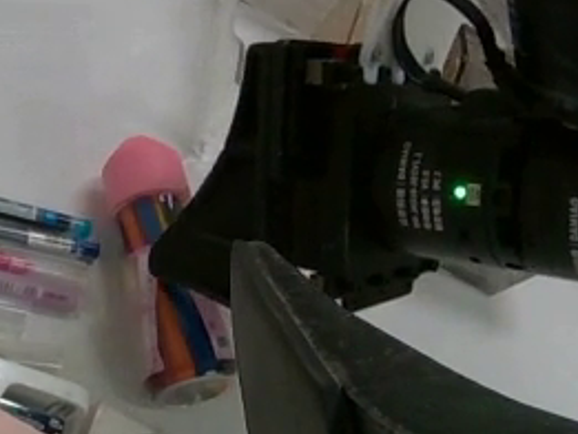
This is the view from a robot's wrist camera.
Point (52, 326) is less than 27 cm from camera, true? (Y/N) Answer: N
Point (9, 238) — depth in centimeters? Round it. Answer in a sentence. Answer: Looking through the camera, point (9, 238) is about 39 cm away.
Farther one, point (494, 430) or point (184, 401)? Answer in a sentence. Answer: Comparing point (184, 401) and point (494, 430), the more distant object is point (184, 401).
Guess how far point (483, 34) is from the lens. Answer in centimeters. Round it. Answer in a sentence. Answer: Along the camera's viewing axis, point (483, 34) is 28 cm out.
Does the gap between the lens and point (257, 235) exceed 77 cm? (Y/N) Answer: N
